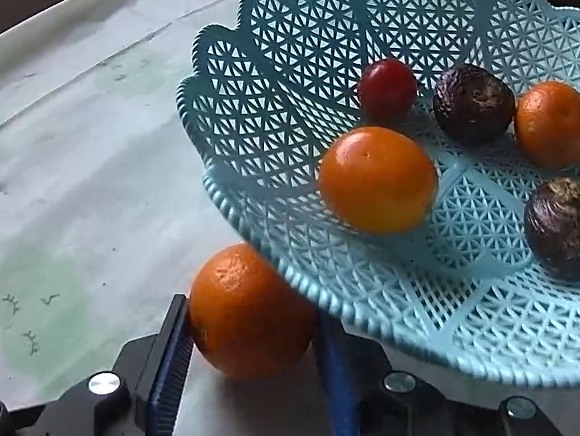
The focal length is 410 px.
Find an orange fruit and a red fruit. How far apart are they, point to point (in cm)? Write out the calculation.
Orange fruit: at (254, 324), depth ≈ 9.9 cm
Red fruit: at (387, 89), depth ≈ 16.7 cm
Difference in the image plane ≈ 9.8 cm
Depth difference = 16.7 - 9.9 = 6.8 cm
Total distance = √(difference in the image plane² + depth difference²) = √(9.8² + 6.8²) = 11.9 cm
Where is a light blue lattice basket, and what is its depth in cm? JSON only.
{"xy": [457, 291], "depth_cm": 12.3}
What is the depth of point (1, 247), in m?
0.16
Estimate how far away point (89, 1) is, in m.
0.31
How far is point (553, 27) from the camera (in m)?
0.16
